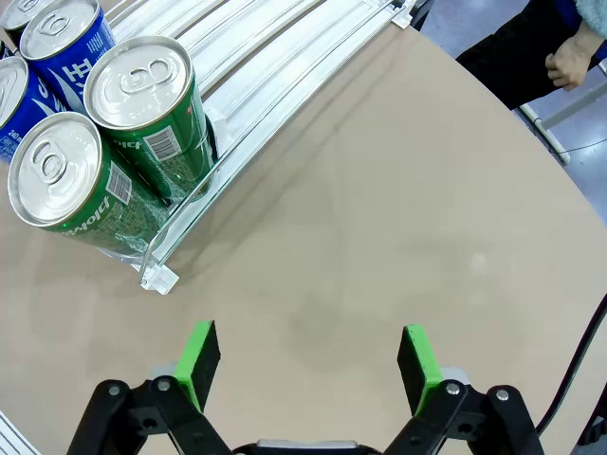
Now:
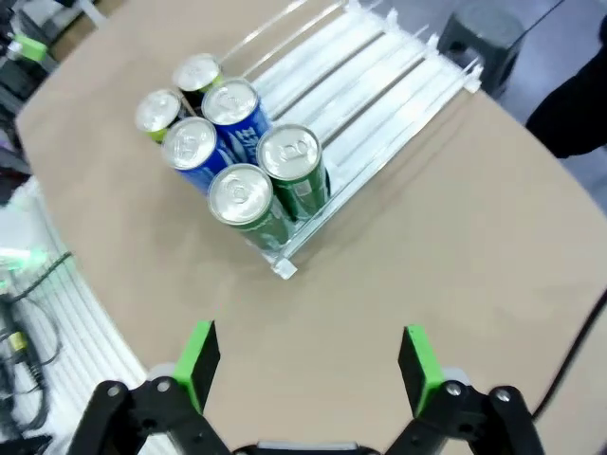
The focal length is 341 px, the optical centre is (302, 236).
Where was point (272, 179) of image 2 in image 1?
[105, 131]
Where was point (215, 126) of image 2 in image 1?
[29, 63]
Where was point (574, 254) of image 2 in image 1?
[541, 218]
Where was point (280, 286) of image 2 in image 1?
[158, 306]
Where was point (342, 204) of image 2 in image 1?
[237, 173]
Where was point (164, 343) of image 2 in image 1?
[32, 395]
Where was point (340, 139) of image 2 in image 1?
[230, 85]
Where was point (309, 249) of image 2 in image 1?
[194, 245]
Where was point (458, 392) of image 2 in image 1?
on the gripper
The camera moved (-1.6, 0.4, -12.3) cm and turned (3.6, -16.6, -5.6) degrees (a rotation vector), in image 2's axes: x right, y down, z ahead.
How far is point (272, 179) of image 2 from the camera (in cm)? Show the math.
In image 1: (105, 131)
Lens distortion: too large to triangulate
Depth by eye ≈ 27.2 cm
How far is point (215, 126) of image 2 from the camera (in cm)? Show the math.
In image 1: (29, 63)
Lens distortion: too large to triangulate
Depth by eye ≈ 28.7 cm
